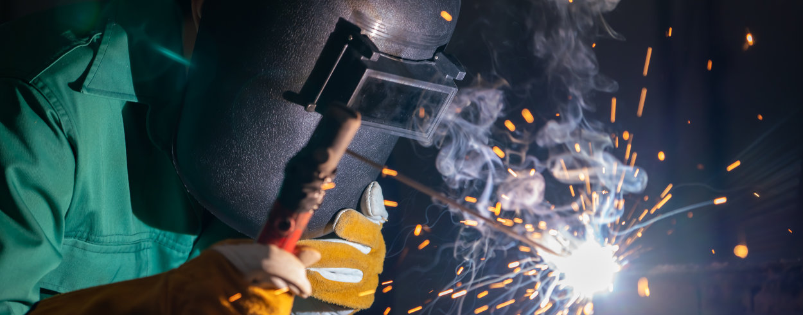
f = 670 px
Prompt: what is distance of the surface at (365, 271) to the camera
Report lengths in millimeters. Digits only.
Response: 910

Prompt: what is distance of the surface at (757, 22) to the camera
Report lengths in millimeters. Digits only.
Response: 775

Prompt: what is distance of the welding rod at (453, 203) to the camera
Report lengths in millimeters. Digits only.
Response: 613

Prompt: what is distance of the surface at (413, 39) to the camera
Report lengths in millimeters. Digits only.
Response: 722

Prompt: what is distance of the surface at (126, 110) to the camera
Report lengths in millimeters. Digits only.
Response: 801

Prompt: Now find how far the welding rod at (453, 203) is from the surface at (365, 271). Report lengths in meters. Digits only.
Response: 0.332

